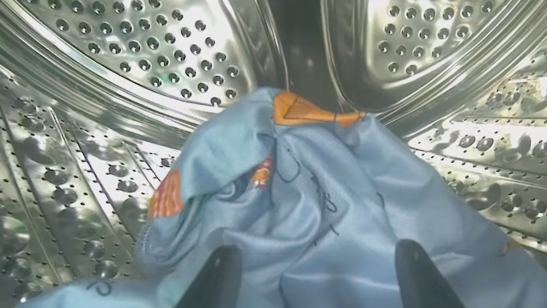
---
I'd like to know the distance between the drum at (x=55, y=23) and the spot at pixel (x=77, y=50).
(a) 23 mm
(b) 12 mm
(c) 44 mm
(a) 23 mm
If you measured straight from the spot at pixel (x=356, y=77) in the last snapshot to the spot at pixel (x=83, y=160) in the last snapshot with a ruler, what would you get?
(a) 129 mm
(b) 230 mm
(b) 230 mm
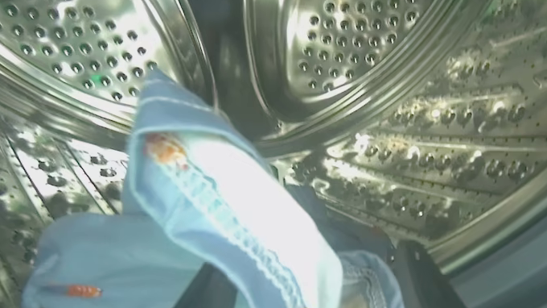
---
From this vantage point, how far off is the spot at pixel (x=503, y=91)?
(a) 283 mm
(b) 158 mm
(a) 283 mm
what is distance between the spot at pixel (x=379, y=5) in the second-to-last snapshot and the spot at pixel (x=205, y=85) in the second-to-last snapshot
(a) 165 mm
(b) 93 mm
(a) 165 mm
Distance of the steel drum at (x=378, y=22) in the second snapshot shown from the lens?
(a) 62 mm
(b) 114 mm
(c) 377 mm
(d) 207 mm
(c) 377 mm
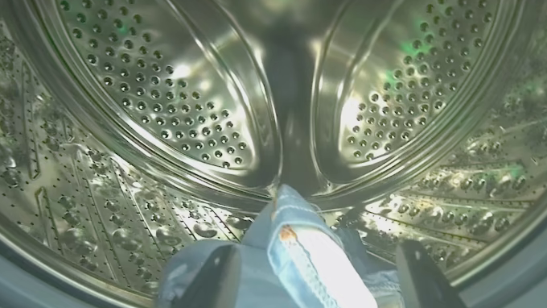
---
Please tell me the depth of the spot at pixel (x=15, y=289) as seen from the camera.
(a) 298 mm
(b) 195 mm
(b) 195 mm
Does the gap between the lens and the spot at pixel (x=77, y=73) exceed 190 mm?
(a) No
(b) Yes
(b) Yes
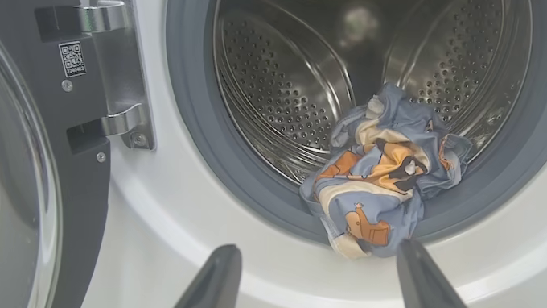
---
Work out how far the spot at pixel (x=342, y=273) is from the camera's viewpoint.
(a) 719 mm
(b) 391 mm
(b) 391 mm
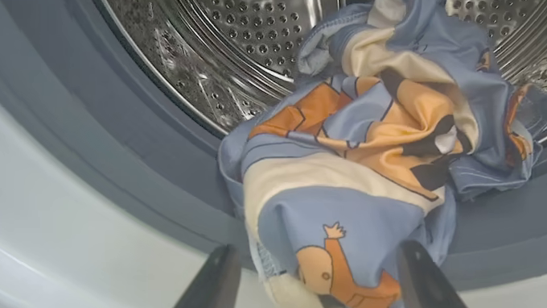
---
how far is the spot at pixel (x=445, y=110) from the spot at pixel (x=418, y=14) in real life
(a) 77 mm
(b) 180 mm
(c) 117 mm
(a) 77 mm
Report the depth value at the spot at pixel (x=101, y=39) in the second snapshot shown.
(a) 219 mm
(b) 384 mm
(b) 384 mm
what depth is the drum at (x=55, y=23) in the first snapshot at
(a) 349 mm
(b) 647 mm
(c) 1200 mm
(a) 349 mm
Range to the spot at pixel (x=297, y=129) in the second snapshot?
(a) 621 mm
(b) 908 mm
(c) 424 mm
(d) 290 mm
(c) 424 mm
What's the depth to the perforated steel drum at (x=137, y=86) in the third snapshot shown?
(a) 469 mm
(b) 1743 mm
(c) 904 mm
(a) 469 mm
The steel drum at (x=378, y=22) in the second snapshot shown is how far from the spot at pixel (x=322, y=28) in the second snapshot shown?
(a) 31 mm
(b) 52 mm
(b) 52 mm
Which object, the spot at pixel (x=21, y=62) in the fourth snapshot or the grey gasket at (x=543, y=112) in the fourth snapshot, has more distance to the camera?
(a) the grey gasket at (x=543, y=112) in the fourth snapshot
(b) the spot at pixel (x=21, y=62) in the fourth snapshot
(a) the grey gasket at (x=543, y=112) in the fourth snapshot
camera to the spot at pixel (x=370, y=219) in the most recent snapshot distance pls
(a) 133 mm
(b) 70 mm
(a) 133 mm
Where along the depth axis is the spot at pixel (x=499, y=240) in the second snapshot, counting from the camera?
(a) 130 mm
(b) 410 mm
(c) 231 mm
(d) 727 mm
(a) 130 mm
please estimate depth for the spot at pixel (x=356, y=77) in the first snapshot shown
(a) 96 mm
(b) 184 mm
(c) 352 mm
(c) 352 mm
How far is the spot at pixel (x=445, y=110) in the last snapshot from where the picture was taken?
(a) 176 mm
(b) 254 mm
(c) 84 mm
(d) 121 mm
(a) 176 mm
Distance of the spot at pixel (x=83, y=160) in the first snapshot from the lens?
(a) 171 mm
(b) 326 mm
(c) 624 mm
(b) 326 mm
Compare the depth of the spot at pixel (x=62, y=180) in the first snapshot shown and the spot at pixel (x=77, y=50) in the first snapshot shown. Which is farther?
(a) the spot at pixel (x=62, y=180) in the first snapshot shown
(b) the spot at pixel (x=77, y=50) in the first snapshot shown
(b) the spot at pixel (x=77, y=50) in the first snapshot shown
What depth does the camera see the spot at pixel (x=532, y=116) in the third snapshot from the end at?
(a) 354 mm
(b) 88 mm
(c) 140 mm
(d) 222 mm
(a) 354 mm
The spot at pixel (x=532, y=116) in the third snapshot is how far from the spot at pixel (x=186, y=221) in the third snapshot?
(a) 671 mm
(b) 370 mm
(b) 370 mm
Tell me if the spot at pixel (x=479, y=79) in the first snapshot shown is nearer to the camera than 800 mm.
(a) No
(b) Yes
(b) Yes
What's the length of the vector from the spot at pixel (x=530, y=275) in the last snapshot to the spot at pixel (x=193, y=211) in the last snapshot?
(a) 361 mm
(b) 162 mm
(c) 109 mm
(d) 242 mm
(b) 162 mm
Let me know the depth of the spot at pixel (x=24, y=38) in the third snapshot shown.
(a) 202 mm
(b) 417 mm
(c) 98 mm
(b) 417 mm
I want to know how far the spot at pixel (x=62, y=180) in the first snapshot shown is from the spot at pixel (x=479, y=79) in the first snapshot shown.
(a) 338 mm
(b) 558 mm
(a) 338 mm
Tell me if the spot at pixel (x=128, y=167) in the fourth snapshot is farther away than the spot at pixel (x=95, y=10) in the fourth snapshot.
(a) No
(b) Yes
(b) Yes
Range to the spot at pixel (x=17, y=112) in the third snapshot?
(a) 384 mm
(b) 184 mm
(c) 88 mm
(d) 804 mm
(a) 384 mm
